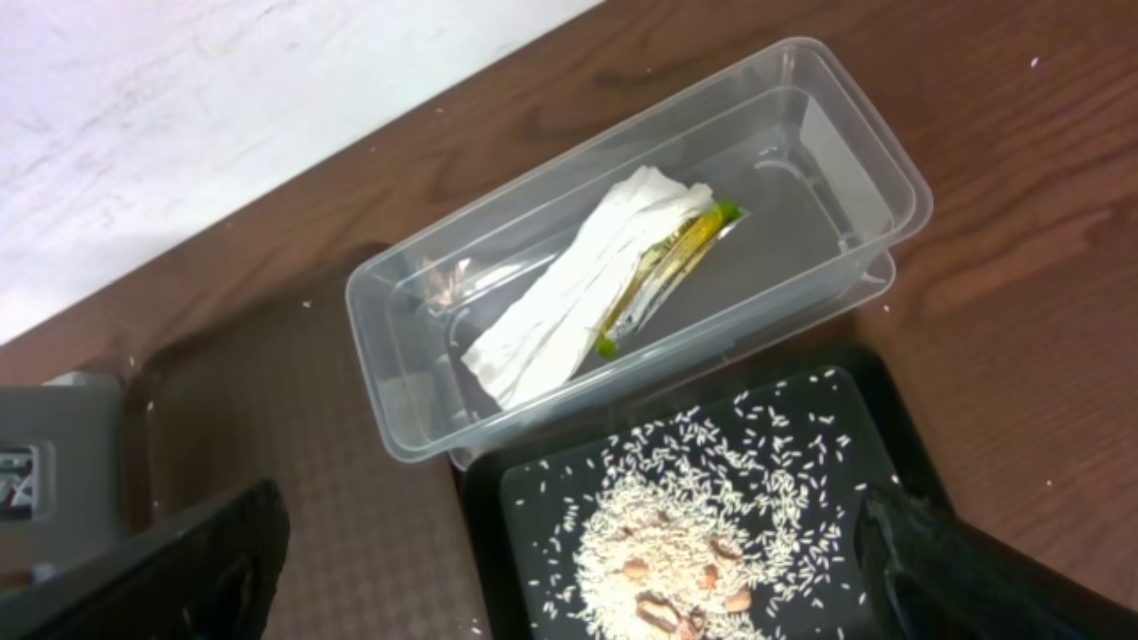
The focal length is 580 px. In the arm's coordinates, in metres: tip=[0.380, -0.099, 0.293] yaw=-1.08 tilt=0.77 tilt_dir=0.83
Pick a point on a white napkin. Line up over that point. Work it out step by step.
White napkin: at (523, 358)
Going straight down, the gripper lands at: (706, 500)
Offset right in the image ≈ -0.118 m
Offset up in the image ≈ 0.095 m
Image right, in the arm's axes = (cos(yaw), sin(yaw)) = (cos(-1.08), sin(-1.08)) = (0.471, -0.882)
Image up, in the arm's axes = (-sin(yaw), cos(yaw)) = (0.882, 0.471)
Move = offset right × image right + offset up × image up = -0.118 × (0.471, -0.882) + 0.095 × (0.882, 0.471) = (0.028, 0.149) m
Target = tip + move = (0.380, -0.099) + (0.028, 0.149) = (0.408, 0.050) m
Distance to move = √(0.028² + 0.149²) = 0.152 m
Lined up to begin with (within 0.02 m)? 0.152 ≥ 0.02, so no
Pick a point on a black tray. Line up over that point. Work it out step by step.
Black tray: at (856, 397)
Going straight down, the gripper lands at: (706, 500)
Offset right in the image ≈ 0.095 m
Offset up in the image ≈ 0.063 m
Image right, in the arm's axes = (cos(yaw), sin(yaw)) = (cos(-1.08), sin(-1.08)) = (0.471, -0.882)
Image up, in the arm's axes = (-sin(yaw), cos(yaw)) = (0.882, 0.471)
Move = offset right × image right + offset up × image up = 0.095 × (0.471, -0.882) + 0.063 × (0.882, 0.471) = (0.100, -0.054) m
Target = tip + move = (0.380, -0.099) + (0.100, -0.054) = (0.480, -0.153) m
Distance to move = √(0.100² + (-0.054)²) = 0.114 m
Lined up to begin with (within 0.02 m)? 0.114 ≥ 0.02, so no
